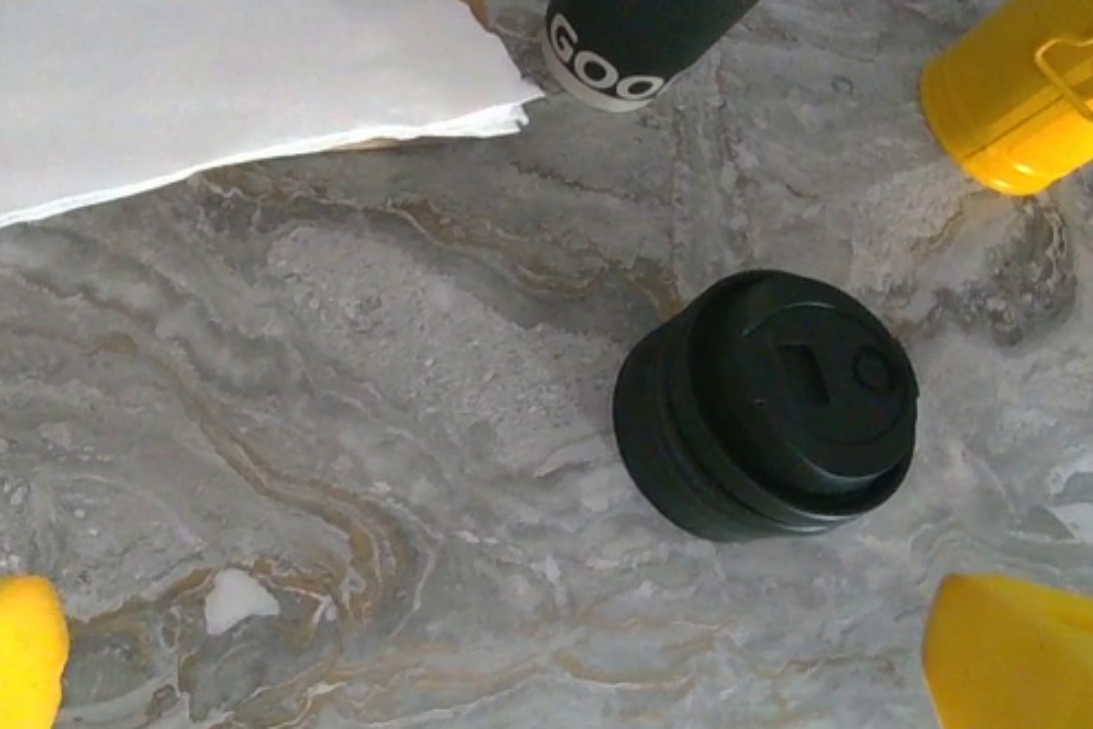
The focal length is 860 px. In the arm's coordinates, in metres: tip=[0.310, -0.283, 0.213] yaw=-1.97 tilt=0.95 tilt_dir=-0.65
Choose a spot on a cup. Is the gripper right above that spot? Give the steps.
Cup: at (764, 411)
Where the gripper would land: (284, 693)
Offset right in the picture ≈ 0.128 m
Offset up in the picture ≈ 0.078 m
Picture right, in the arm's axes = (cos(yaw), sin(yaw)) = (cos(-1.97), sin(-1.97)) = (-0.389, -0.921)
Picture up, in the arm's axes = (-sin(yaw), cos(yaw)) = (0.921, -0.389)
Move = offset right × picture right + offset up × picture up = 0.128 × (-0.389, -0.921) + 0.078 × (0.921, -0.389) = (0.022, -0.148) m
Target = tip + move = (0.310, -0.283) + (0.022, -0.148) = (0.332, -0.431) m
Distance to move = √(0.022² + (-0.148)²) = 0.150 m
Lined up (within 0.02 m)? 0.150 ≥ 0.02, so no
